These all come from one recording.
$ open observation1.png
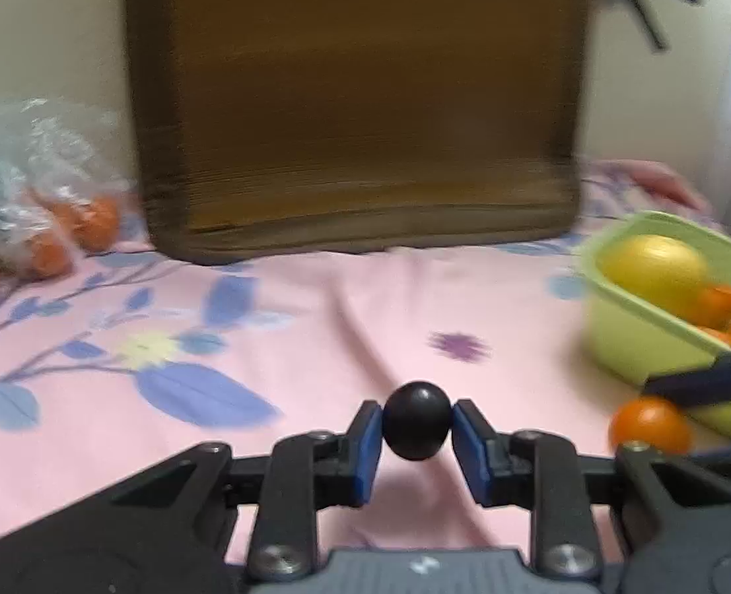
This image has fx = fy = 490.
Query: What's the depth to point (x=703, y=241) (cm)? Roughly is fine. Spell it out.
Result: twenty-nine centimetres
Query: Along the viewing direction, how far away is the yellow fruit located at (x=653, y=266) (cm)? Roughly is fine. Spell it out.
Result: twenty-one centimetres
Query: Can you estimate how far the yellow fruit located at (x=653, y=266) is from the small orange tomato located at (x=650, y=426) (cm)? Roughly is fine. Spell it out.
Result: ten centimetres
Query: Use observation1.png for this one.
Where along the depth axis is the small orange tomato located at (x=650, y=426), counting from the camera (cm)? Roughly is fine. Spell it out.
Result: fourteen centimetres
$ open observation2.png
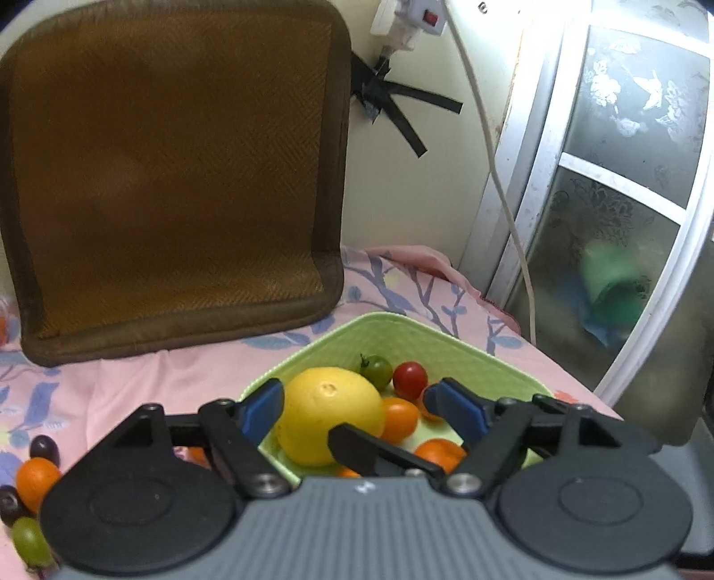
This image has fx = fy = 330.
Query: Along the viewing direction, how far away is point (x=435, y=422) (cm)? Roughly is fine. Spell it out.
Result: twenty-four centimetres
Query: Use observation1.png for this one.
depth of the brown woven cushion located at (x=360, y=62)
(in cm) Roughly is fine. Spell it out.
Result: thirty-three centimetres
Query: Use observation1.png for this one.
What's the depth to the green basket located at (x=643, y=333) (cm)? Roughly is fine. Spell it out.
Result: twenty centimetres
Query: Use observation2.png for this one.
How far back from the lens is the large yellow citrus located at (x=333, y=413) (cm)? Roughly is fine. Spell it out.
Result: sixteen centimetres
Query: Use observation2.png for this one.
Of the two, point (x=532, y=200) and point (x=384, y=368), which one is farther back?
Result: point (x=532, y=200)
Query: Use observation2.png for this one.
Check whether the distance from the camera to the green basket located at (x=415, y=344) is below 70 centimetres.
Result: yes
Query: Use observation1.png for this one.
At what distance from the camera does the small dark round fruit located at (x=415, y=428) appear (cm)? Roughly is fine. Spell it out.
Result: fifteen centimetres
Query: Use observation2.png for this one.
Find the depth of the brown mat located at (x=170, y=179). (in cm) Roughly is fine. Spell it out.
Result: twenty-five centimetres
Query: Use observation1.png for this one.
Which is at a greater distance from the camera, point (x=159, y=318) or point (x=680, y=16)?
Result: point (x=680, y=16)
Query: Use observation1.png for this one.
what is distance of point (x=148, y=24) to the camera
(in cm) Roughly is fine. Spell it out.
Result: twenty-eight centimetres
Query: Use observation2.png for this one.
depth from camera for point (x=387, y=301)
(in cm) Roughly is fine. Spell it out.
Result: thirty-eight centimetres
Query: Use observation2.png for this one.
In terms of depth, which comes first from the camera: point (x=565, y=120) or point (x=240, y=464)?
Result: point (x=240, y=464)
